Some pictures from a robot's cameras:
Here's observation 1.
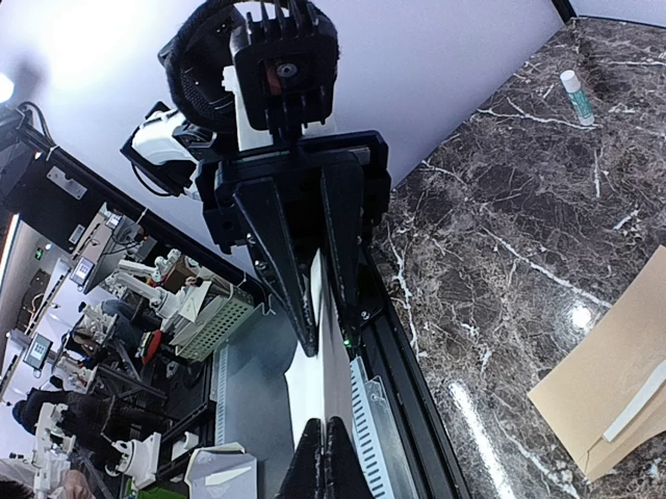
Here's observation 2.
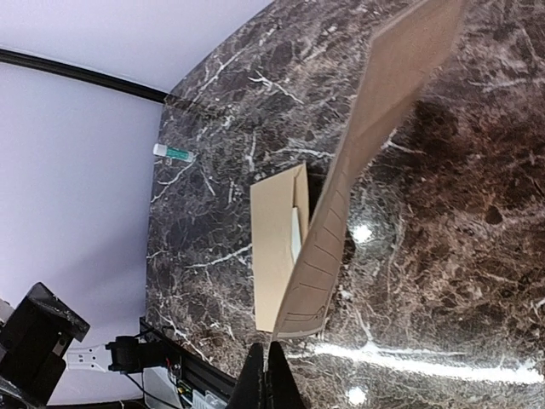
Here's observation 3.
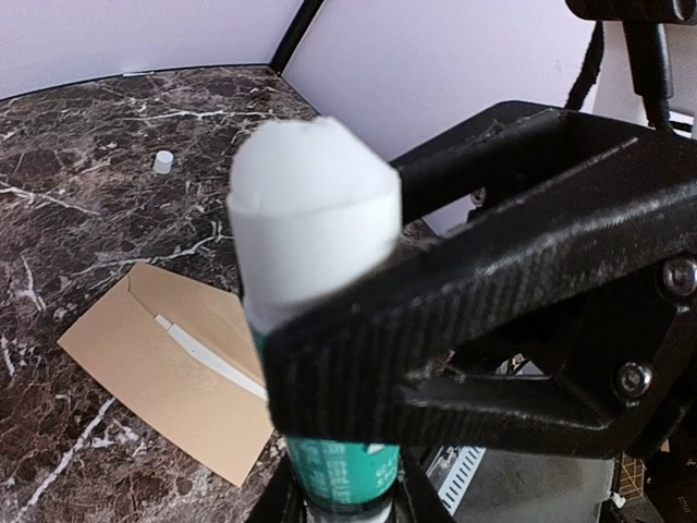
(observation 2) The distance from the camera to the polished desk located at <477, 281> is 20.2 centimeters.
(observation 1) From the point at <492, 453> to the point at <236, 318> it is 70.4 centimeters.
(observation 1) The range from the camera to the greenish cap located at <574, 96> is 38.1 centimeters.
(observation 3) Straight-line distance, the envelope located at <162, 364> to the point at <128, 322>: 5.5 centimeters.
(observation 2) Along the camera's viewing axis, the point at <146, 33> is 61.2 centimeters out.
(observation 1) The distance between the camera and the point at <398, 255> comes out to 59.6 centimeters.
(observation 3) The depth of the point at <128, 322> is 32.6 centimeters.
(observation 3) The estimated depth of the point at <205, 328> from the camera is 36.1 centimeters.
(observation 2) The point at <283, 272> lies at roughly 37.4 centimeters from the camera.
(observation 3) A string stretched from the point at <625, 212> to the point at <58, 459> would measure 37.2 centimeters.
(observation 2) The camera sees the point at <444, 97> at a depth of 24.2 centimeters.
